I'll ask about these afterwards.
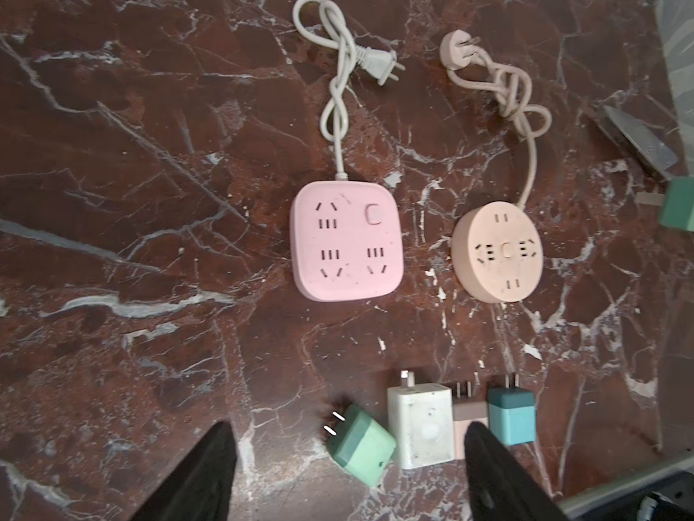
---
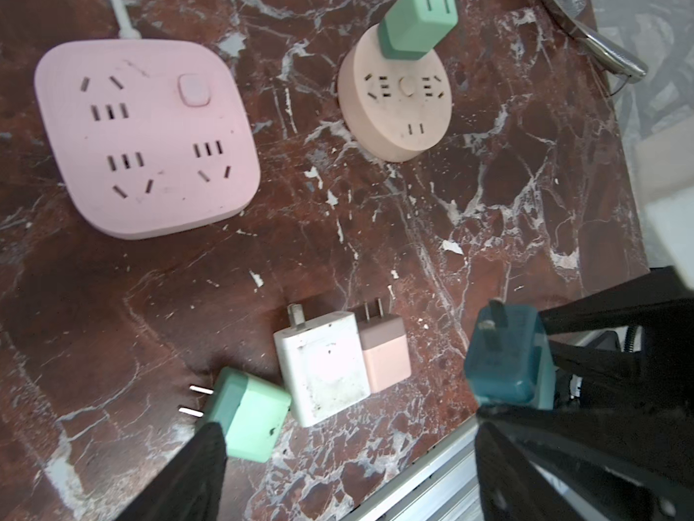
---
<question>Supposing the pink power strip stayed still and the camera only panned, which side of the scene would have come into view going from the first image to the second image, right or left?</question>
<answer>Right.</answer>
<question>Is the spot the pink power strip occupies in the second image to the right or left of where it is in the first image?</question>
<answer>Left.</answer>
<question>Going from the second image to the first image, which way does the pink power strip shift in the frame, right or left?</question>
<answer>Right.</answer>
